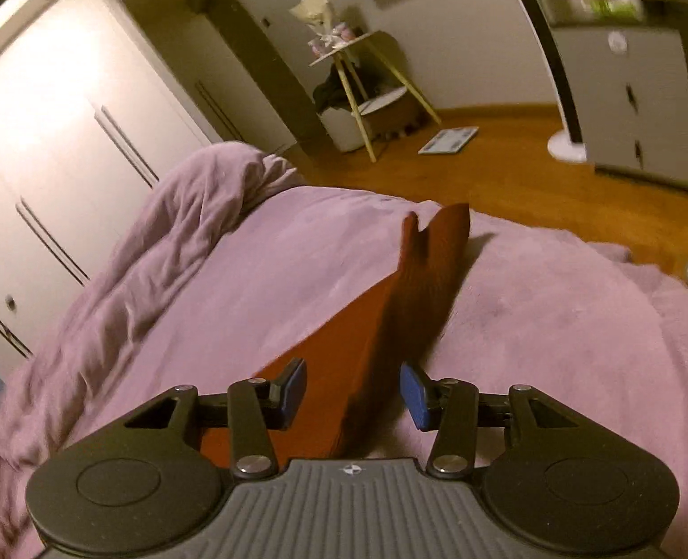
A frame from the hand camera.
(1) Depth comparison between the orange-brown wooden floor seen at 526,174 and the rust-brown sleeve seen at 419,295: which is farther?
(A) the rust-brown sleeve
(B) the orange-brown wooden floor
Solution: B
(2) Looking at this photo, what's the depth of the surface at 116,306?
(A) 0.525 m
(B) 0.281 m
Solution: A
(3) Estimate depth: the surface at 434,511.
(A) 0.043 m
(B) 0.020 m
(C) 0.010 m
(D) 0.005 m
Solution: A
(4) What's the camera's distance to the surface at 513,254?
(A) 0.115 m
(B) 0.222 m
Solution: B
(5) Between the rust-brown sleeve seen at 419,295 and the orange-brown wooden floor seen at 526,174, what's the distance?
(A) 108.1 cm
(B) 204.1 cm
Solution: A
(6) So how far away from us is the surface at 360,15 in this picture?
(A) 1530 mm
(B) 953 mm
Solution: A
